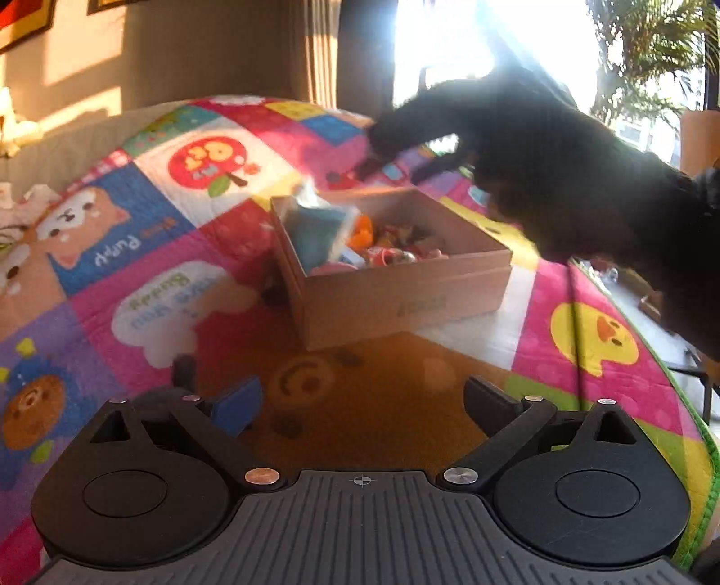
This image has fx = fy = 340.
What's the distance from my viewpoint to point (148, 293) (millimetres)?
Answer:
around 310 millimetres
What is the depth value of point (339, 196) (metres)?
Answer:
around 0.402 metres
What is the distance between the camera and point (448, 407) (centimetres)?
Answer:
around 22.3 centimetres
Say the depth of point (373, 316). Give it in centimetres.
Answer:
around 26.4 centimetres
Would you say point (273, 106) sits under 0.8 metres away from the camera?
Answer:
yes
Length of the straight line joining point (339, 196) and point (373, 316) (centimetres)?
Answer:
around 19.9 centimetres
